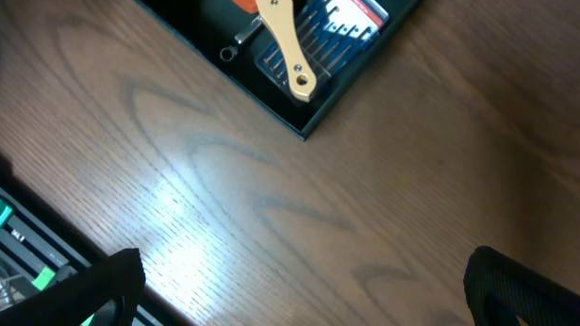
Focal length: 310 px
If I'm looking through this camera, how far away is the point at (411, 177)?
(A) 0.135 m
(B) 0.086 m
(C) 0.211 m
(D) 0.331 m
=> D
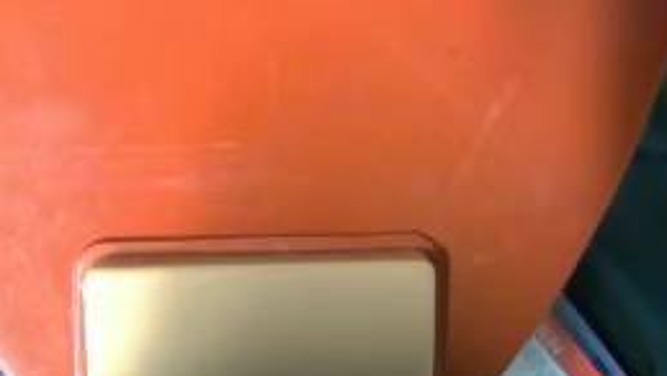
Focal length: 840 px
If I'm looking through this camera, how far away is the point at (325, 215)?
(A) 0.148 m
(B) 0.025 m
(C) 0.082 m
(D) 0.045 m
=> C
